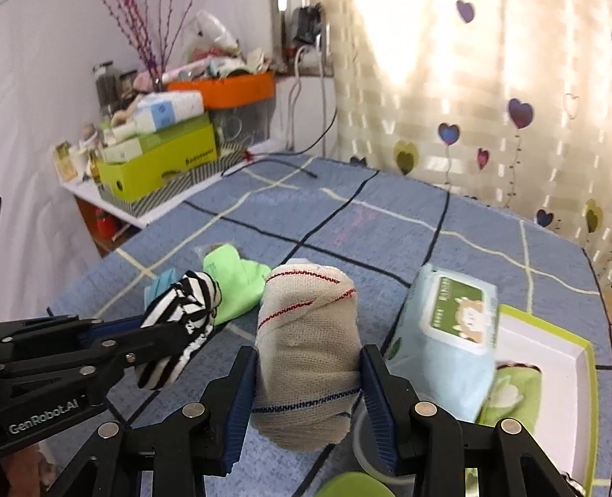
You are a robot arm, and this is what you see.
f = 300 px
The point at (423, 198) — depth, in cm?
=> 52.6
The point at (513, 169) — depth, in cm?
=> 52.6
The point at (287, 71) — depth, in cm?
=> 70.4
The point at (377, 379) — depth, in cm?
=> 9.1
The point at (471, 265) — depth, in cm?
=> 37.8
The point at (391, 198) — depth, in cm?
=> 52.4
